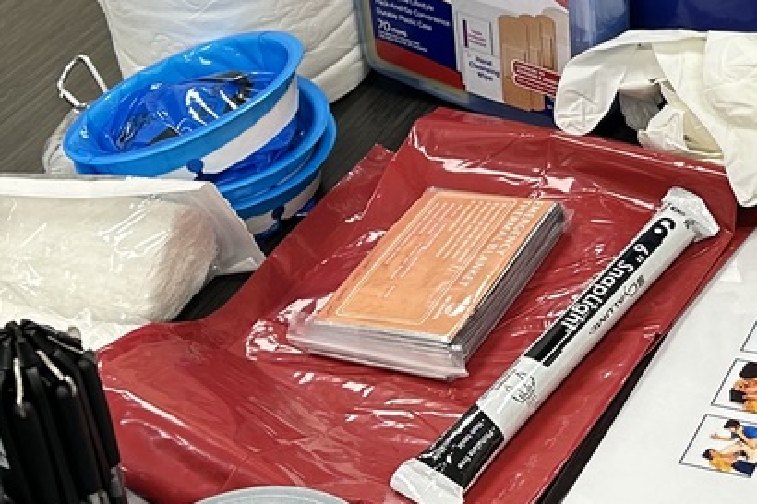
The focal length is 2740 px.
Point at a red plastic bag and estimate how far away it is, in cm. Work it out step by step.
Position in the image: (379, 412)
Opposite edges: (132, 484), (730, 187)
Size in the image = √((730 - 132)² + (484 - 187)²) = 668 px
Actual size ≈ 28.9 cm
Distance from the camera = focal length · actual size / size in the image = 2740 · 28.9 / 668 = 118.5 cm
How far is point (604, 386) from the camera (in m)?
1.187
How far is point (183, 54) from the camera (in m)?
1.336
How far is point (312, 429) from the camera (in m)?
1.167
